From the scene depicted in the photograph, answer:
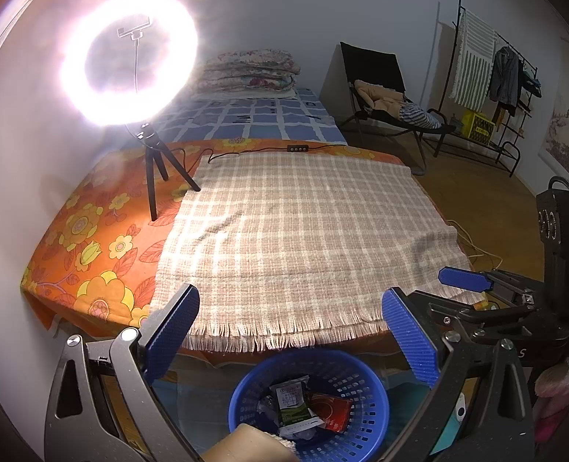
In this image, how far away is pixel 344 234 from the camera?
0.439 meters

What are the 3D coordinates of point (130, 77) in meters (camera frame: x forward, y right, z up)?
(0.268, -0.284, 0.277)

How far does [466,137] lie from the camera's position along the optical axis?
1459mm

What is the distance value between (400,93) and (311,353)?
1665 millimetres

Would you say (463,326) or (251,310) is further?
(251,310)

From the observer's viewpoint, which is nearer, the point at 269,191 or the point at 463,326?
the point at 463,326

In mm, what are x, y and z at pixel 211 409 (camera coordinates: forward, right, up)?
(416, -185, -450)

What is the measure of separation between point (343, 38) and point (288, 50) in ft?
1.586

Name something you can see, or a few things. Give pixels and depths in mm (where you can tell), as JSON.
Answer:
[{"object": "beige checked blanket", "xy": [299, 234], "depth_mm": 430}, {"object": "blue basket", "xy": [376, 393], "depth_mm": 282}, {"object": "clothes rack", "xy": [498, 76]}, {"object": "black folding chair", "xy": [376, 80], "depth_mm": 1365}, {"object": "trash", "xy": [299, 400], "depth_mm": 391}, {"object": "orange flowered sheet", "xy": [93, 249]}]

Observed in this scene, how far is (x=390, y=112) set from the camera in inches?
41.30

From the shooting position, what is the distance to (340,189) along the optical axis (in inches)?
21.39

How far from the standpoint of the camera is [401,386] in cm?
44.2

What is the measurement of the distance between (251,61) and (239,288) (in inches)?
50.99

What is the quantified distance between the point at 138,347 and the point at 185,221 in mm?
403

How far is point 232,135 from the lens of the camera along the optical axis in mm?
814

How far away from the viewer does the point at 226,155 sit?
0.618m

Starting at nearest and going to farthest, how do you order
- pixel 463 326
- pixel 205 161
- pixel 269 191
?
pixel 463 326 < pixel 269 191 < pixel 205 161

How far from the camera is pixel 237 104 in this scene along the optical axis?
1.133 metres
